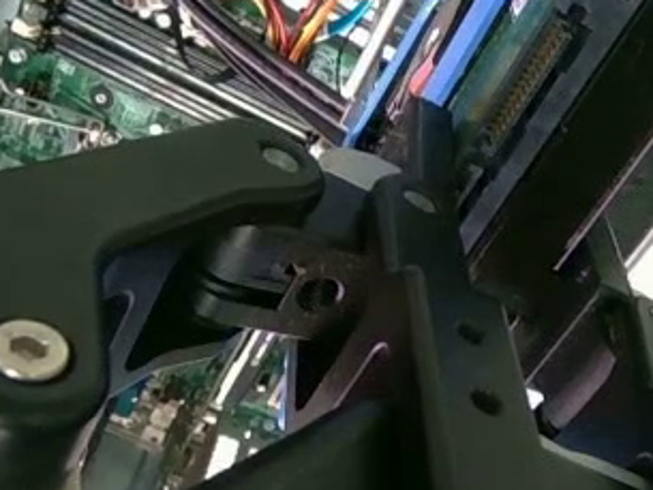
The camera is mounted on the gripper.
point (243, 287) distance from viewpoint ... 10.9 centimeters
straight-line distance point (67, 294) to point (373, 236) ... 4.3 centimeters
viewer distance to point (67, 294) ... 7.8 centimeters
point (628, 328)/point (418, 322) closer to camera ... point (418, 322)
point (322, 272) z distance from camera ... 11.1 centimeters
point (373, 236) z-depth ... 10.9 centimeters
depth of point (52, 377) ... 7.0 centimeters
